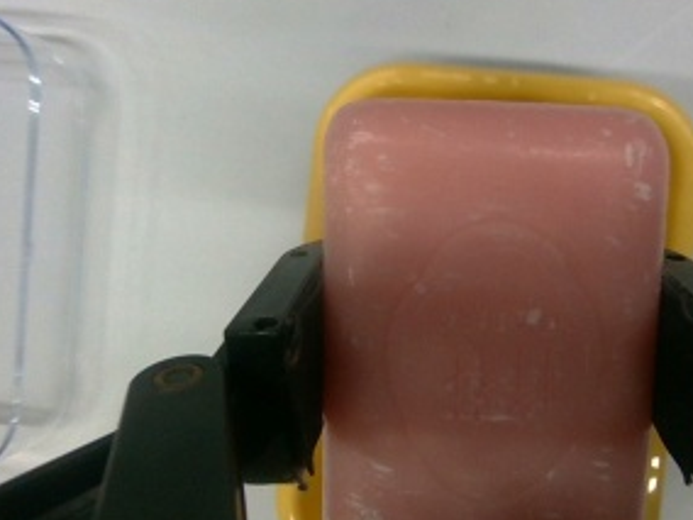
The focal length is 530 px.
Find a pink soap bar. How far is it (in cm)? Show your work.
Position in the image: (496, 196)
Edges: (328, 324), (655, 324)
Span in pixels = 655 - 328 = 327 px
Real span ~ 4.8 cm
Distance from the camera = focal length * real span / span in pixels = 530 * 4.8 / 327 = 7.8 cm
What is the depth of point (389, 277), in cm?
7.3
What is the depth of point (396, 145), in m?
0.072
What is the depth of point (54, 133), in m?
0.174
